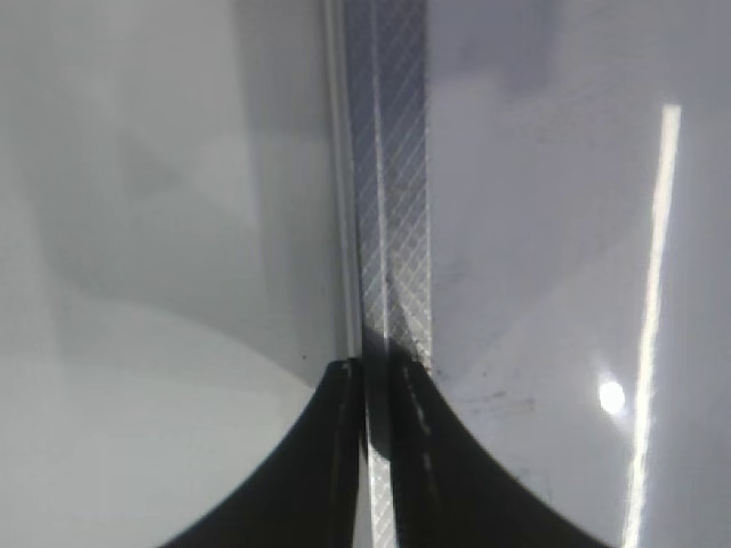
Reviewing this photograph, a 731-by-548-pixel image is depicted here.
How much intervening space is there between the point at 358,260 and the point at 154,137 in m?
0.042

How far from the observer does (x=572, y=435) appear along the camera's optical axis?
132 mm

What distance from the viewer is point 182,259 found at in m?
0.105

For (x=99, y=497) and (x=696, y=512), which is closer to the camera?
(x=99, y=497)

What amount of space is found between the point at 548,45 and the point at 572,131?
1.7 centimetres

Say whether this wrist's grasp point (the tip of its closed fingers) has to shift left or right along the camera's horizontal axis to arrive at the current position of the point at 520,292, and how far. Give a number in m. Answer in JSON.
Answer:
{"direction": "right", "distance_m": 0.030}

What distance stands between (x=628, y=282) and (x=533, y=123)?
43mm

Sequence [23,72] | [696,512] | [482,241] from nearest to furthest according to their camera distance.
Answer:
1. [23,72]
2. [482,241]
3. [696,512]

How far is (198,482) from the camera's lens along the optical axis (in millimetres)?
120

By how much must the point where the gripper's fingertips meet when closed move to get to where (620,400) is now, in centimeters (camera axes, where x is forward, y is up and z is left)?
(1.2, -0.2, -5.7)

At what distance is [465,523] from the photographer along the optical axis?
2.54 inches

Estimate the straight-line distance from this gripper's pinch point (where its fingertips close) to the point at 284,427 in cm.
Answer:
2.1

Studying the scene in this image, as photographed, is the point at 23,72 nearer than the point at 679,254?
Yes

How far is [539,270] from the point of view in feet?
0.378

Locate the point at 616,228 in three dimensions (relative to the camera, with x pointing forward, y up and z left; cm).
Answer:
(11.7, 0.5, -5.2)

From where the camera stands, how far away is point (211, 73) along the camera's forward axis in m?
0.093

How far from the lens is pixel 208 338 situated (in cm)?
11.1

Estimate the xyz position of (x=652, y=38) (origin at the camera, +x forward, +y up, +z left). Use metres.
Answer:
(0.105, 0.040, -0.053)

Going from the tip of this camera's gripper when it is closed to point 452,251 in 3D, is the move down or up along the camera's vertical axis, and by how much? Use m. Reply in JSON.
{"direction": "up", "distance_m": 0.032}

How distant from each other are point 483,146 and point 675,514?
0.118m

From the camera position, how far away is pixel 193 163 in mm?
101

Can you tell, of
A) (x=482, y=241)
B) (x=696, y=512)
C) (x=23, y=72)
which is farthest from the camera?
(x=696, y=512)

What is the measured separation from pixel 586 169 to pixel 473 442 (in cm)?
5.8

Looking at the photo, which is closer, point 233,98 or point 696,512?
point 233,98

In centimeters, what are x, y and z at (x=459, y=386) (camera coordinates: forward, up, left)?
(12.0, -2.8, -2.0)

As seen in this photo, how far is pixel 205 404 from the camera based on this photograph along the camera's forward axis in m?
0.115
